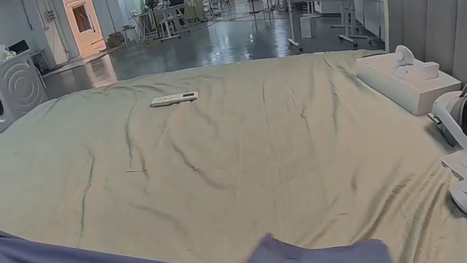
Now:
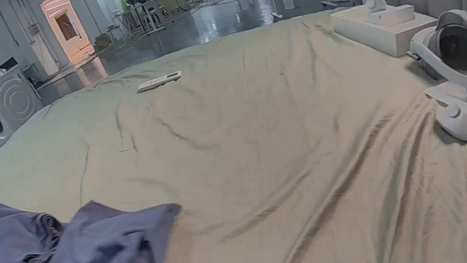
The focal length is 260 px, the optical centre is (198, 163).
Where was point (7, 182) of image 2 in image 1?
[3, 177]
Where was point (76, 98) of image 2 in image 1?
[84, 98]
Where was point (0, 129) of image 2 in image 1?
[0, 111]
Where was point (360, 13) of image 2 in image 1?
[387, 63]
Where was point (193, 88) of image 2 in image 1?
[209, 114]
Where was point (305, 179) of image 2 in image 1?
[320, 240]
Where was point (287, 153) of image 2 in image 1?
[304, 208]
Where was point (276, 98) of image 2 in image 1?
[296, 143]
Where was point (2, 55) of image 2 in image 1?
[15, 36]
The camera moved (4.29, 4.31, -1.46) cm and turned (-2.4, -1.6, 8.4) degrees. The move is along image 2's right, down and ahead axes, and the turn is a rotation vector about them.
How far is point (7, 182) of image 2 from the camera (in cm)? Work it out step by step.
Same point in image 1: (3, 177)
Lens distortion: too large to triangulate
Depth by eye ~ 74.6 cm
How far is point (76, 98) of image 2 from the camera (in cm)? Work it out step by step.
Same point in image 1: (84, 98)
Lens distortion: too large to triangulate
Depth by eye ~ 119.6 cm
